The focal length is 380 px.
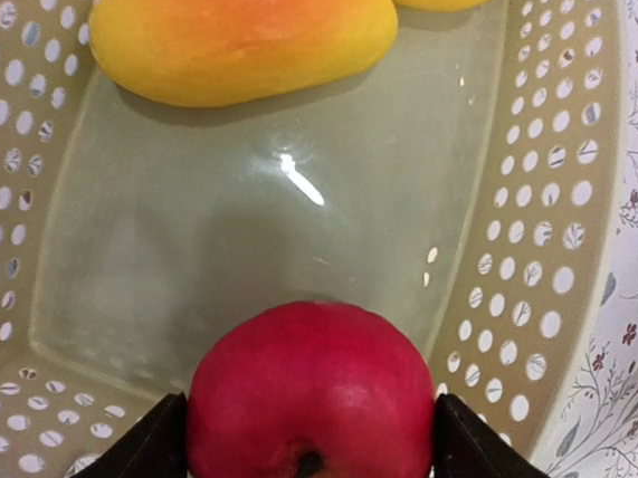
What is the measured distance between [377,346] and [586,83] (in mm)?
120

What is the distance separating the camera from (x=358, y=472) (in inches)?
2.99

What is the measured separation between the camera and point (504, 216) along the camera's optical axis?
0.476ft

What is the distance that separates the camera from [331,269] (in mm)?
164

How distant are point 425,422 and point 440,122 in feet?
0.440

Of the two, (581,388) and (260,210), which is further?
(581,388)

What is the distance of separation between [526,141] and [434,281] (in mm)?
76

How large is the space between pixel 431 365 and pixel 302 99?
5.22 inches

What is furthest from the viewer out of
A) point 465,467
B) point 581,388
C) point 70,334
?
point 581,388

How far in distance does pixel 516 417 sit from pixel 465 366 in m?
0.037

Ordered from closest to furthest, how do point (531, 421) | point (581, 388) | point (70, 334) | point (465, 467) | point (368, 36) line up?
point (465, 467) < point (531, 421) < point (368, 36) < point (70, 334) < point (581, 388)

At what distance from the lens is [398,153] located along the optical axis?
16.5 cm

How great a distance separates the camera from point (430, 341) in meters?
0.169

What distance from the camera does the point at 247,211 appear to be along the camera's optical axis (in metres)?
0.158

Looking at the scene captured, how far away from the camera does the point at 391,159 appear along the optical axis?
0.541 feet

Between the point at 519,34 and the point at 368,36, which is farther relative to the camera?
the point at 519,34

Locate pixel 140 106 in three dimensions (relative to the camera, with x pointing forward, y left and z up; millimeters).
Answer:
(148, 79, 58)

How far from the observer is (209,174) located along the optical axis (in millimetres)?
155

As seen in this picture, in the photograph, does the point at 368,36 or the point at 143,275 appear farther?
the point at 143,275

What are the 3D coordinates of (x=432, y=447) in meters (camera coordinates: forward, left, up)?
(0.083, -0.029, -0.052)

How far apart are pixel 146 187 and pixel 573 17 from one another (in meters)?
0.198

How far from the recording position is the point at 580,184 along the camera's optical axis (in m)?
0.107

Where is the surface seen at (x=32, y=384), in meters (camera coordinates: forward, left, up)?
(0.124, 0.123, -0.065)
